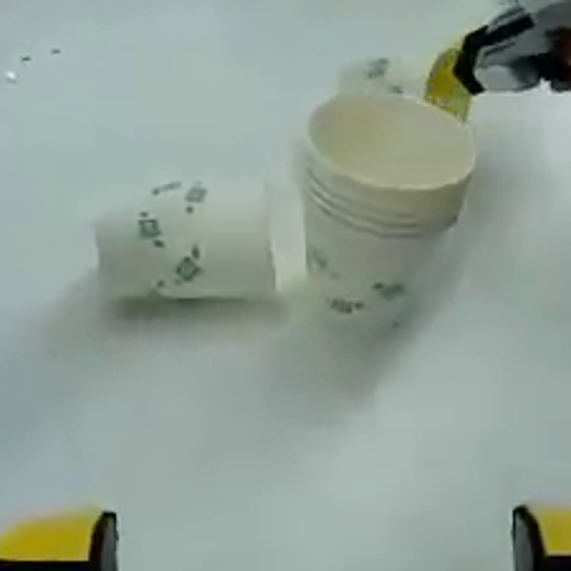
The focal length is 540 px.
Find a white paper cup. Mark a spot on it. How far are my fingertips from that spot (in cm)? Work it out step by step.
Where the fingertips would meet: pixel (299, 475), depth ≈ 12.4 cm
White paper cup: pixel (198, 241), depth ≈ 24.5 cm
Ahead = object depth - fingertip depth = 24.5 - 12.4 = 12.1 cm
Right of the fingertips ≈ -4.9 cm
Down from the fingertips ≈ -6.3 cm
Distance = √(ahead² + right² + down²) = √(12.1² + (-4.9)² + (-6.3)²) = 14.5 cm
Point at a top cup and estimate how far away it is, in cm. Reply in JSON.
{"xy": [387, 155], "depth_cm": 24.4}
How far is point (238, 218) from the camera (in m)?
0.247
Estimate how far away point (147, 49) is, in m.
0.495
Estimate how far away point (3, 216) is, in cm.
31.4
